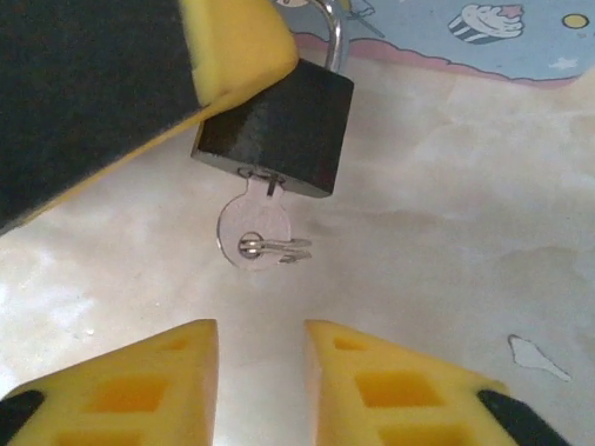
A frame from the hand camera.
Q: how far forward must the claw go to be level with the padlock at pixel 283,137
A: 2.3cm
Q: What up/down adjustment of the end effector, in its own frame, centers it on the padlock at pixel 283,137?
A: up: 3.6cm
